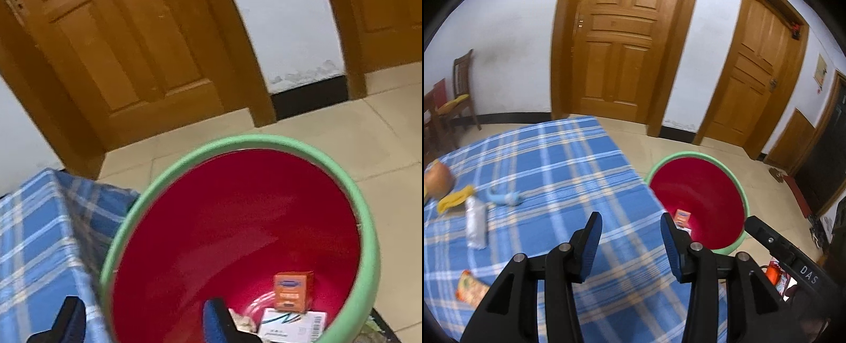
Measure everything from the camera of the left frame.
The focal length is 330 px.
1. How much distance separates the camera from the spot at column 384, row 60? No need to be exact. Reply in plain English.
1.42 meters.
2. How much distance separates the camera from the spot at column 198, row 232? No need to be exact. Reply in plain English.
0.37 meters.
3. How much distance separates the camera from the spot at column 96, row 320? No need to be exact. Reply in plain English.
0.21 meters.
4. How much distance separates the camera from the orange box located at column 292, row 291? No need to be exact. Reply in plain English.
0.40 meters.
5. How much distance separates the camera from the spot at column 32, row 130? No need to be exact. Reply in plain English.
1.34 meters.
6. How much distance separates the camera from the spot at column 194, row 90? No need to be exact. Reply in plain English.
1.52 meters.
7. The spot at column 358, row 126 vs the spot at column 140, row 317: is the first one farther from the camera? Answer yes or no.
yes
